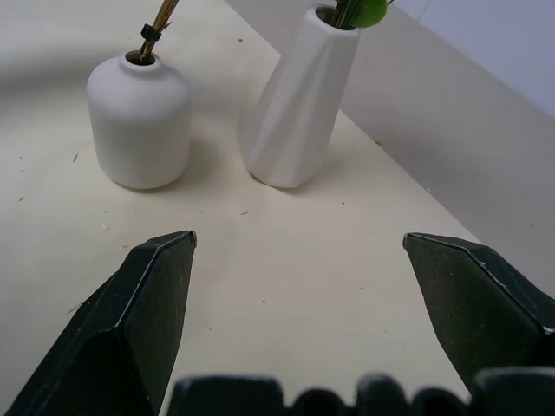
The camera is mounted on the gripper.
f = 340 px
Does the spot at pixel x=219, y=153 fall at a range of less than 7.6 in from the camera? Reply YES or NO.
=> NO.
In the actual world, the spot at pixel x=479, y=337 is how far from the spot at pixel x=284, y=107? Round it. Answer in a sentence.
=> A string stretched from the spot at pixel x=479, y=337 to the spot at pixel x=284, y=107 would measure 9 in.
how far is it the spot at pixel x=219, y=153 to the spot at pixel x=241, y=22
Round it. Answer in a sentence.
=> Between the spot at pixel x=219, y=153 and the spot at pixel x=241, y=22, the distance is 11 in.
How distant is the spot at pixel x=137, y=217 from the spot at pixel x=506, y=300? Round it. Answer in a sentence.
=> A string stretched from the spot at pixel x=506, y=300 to the spot at pixel x=137, y=217 would measure 10 in.
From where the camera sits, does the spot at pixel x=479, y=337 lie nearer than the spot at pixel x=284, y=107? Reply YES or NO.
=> YES.
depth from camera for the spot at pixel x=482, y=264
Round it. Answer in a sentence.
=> The spot at pixel x=482, y=264 has a depth from the camera of 3 in.
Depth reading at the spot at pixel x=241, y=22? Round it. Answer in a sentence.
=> The spot at pixel x=241, y=22 is at a depth of 19 in.
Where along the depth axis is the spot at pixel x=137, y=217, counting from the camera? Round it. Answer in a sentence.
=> Relative to the camera, the spot at pixel x=137, y=217 sits at a depth of 10 in.
